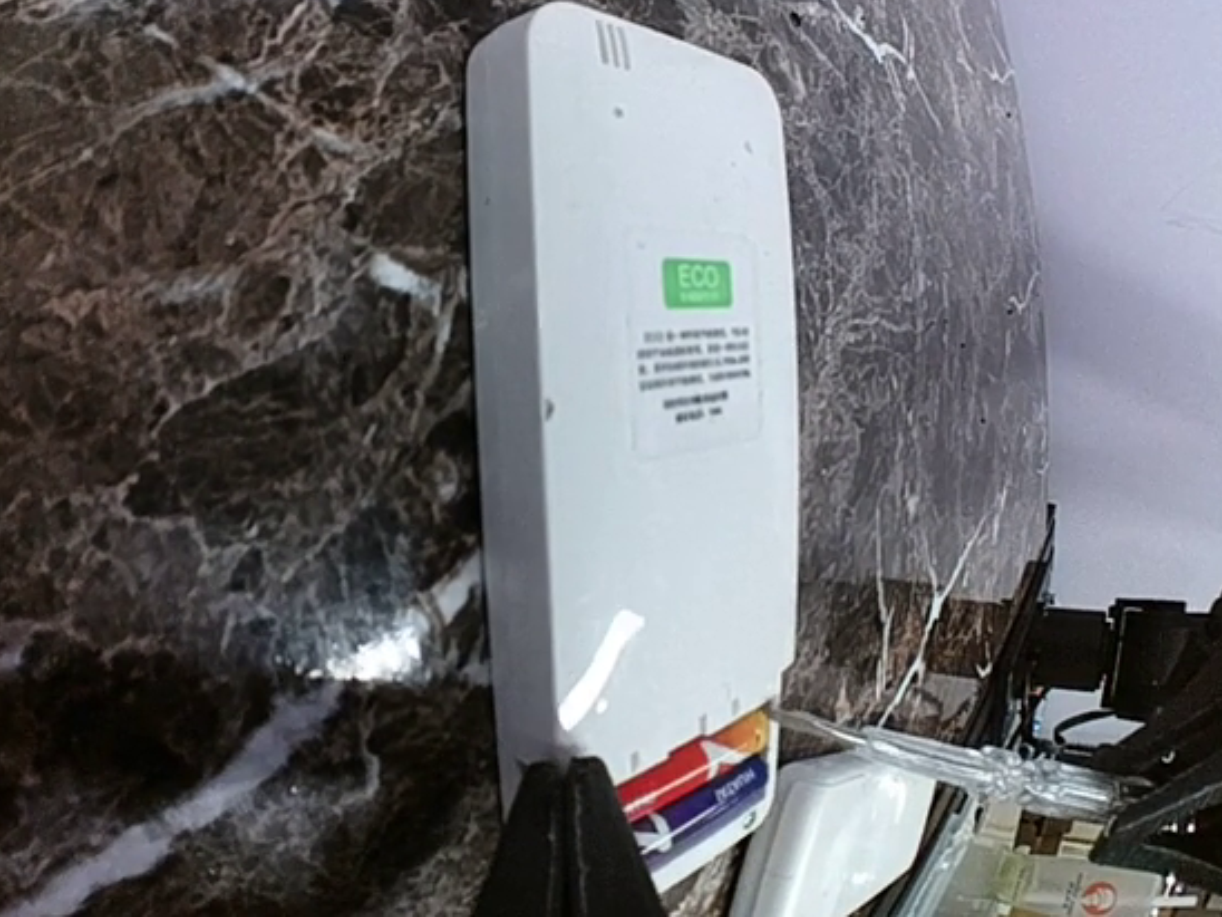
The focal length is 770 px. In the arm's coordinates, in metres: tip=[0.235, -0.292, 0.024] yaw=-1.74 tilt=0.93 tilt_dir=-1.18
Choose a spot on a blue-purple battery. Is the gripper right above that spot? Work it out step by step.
Blue-purple battery: pixel (730, 795)
Going straight down, the gripper lands at: (495, 760)
Gap right in the picture ≈ 0.037 m
Gap up in the picture ≈ -0.017 m
Picture right, in the arm's axes = (cos(yaw), sin(yaw)) = (cos(-1.74), sin(-1.74)) = (-0.168, -0.986)
Picture up, in the arm's axes = (-sin(yaw), cos(yaw)) = (0.986, -0.168)
Move = gap right × picture right + gap up × picture up = 0.037 × (-0.168, -0.986) + (-0.017) × (0.986, -0.168) = (-0.023, -0.034) m
Goal = tip + move = (0.235, -0.292) + (-0.023, -0.034) = (0.212, -0.326) m
Length of the move = √((-0.023)² + (-0.034)²) = 0.041 m
Lined up (within 0.02 m)? 0.041 ≥ 0.02, so no
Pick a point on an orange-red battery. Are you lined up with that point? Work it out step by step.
Orange-red battery: pixel (714, 755)
Going straight down, the gripper lands at: (495, 760)
Gap right in the picture ≈ 0.032 m
Gap up in the picture ≈ -0.007 m
Picture right, in the arm's axes = (cos(yaw), sin(yaw)) = (cos(-1.74), sin(-1.74)) = (-0.168, -0.986)
Picture up, in the arm's axes = (-sin(yaw), cos(yaw)) = (0.986, -0.168)
Move = gap right × picture right + gap up × picture up = 0.032 × (-0.168, -0.986) + (-0.007) × (0.986, -0.168) = (-0.012, -0.030) m
Goal = tip + move = (0.235, -0.292) + (-0.012, -0.030) = (0.223, -0.322) m
Length of the move = √((-0.012)² + (-0.030)²) = 0.032 m
Lined up (within 0.02 m)? 0.032 ≥ 0.02, so no
